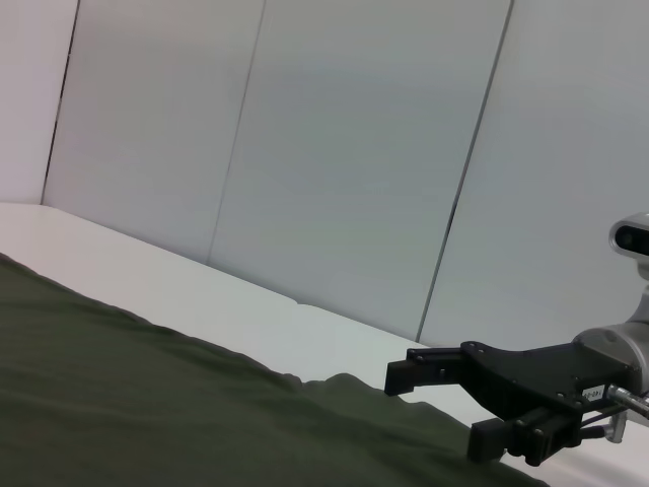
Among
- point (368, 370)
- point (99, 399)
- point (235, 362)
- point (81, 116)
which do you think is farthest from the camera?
point (81, 116)

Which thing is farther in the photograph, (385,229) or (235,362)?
(385,229)

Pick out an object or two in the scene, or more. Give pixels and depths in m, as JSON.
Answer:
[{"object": "shirt", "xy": [152, 405], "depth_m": 0.477}]

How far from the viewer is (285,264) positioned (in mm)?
978

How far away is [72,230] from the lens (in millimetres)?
1037

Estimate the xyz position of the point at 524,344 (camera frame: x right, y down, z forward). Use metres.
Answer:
(0.273, 0.128, 0.821)

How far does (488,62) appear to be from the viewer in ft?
2.762

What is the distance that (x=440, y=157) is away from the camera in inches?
34.23

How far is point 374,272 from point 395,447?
0.433 meters

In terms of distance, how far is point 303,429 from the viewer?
497mm

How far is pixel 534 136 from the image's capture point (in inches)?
32.16

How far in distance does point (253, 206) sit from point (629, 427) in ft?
1.997

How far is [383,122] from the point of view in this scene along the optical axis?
905mm

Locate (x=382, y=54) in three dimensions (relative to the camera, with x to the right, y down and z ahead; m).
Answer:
(0.095, -0.282, 0.904)

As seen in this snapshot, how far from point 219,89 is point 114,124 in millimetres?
225

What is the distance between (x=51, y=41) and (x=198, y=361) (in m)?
0.791

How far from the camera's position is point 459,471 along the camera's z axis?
482 mm

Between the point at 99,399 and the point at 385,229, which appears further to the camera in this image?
the point at 385,229
